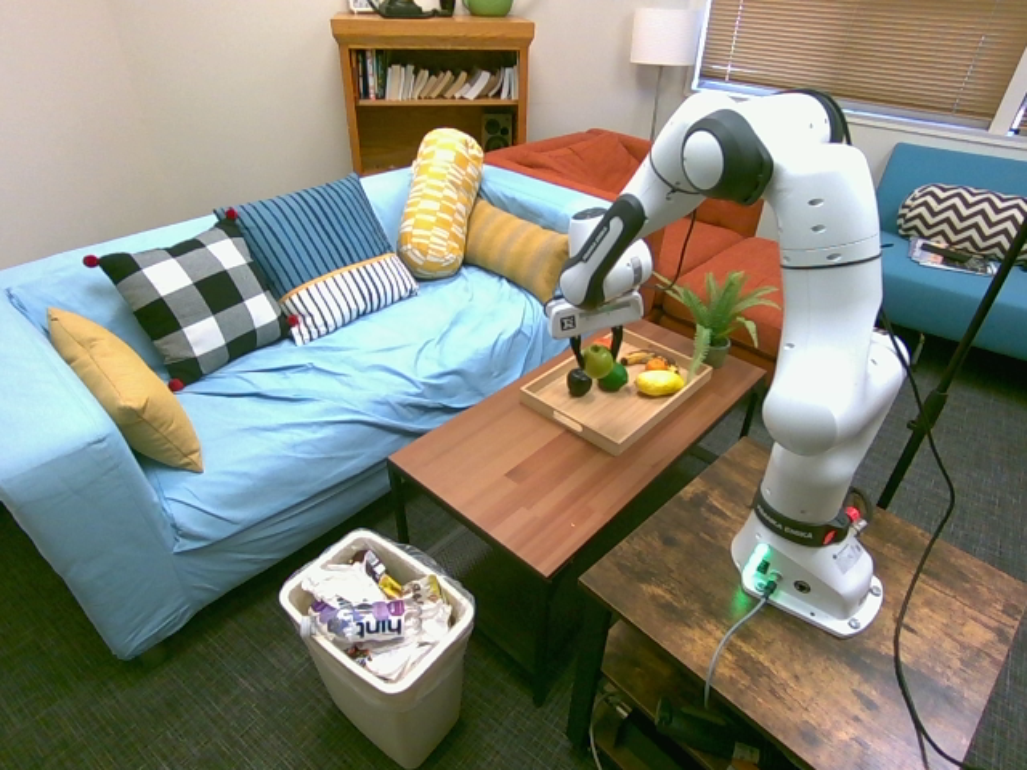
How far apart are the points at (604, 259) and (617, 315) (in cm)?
28.7
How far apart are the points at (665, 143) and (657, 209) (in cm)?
9.5
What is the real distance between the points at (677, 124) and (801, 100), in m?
0.16
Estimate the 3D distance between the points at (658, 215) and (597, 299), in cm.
19.1
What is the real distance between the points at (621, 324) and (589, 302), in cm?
24.9
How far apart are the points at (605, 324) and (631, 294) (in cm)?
8.3
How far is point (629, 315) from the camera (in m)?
1.32
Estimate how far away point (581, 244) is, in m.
1.18
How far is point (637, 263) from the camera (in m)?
1.13
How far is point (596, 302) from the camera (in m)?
1.10
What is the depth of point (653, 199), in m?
0.94
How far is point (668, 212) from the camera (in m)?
0.95
